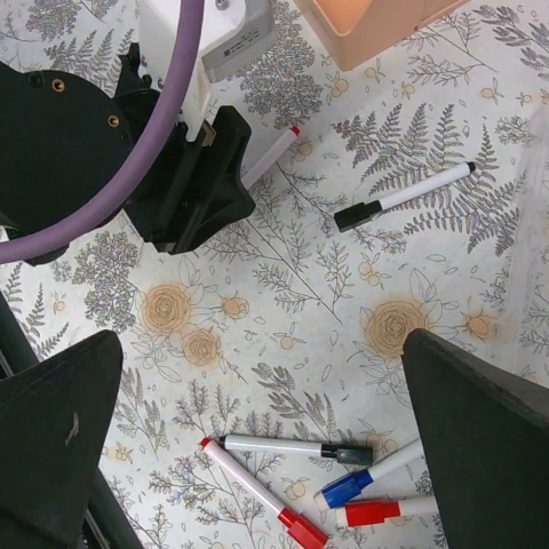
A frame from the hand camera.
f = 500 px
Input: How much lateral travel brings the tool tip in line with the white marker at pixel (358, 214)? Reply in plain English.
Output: Best guess: 6.8cm to the right.
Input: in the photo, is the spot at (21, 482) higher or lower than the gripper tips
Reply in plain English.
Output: The spot at (21, 482) is lower in the photo.
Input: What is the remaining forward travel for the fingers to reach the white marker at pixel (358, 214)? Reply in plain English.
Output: The white marker at pixel (358, 214) is 18.2cm ahead.
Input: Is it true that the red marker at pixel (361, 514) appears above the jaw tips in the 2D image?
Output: No.
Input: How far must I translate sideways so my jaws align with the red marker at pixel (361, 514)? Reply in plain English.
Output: From here, 6.2cm to the right.
